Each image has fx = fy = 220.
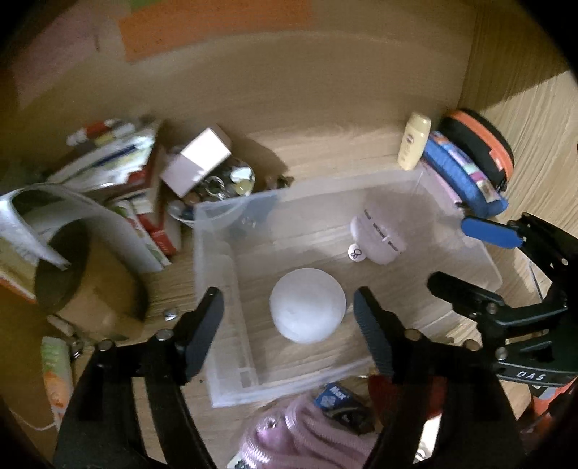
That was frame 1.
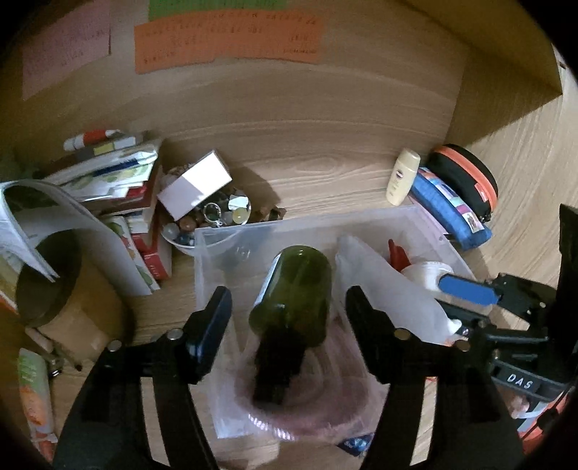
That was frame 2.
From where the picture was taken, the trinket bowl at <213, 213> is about 8.5 in away.
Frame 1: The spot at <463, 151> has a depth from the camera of 10.5 in.
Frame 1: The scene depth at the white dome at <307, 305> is 6.7 in.
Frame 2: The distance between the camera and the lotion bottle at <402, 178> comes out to 12.7 in.
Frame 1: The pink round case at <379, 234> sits 7.4 in from the camera.
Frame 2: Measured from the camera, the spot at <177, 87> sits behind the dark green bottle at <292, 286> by 2.6 in.
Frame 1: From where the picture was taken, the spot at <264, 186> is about 11.7 in away.
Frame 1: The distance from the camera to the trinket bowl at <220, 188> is 8.5 in.
